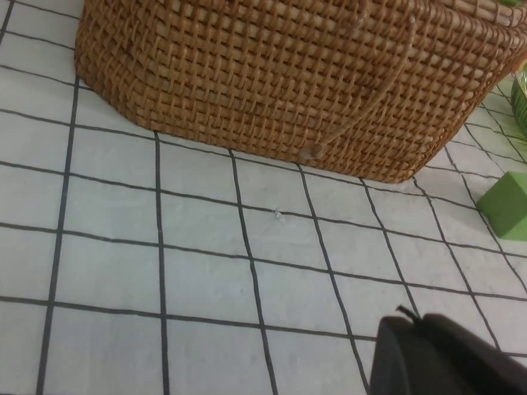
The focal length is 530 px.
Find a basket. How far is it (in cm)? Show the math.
Pixel: (296, 89)
Edge pixels: (94, 91), (488, 91)
Apparent span = 488 - 94 = 394 px
Physical span ≈ 23.0 cm
Distance from the camera = focal length × physical span / apparent span = 530 × 23.0 / 394 = 30.9 cm
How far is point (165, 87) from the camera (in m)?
0.29
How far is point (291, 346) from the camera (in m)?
0.25
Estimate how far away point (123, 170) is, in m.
0.29
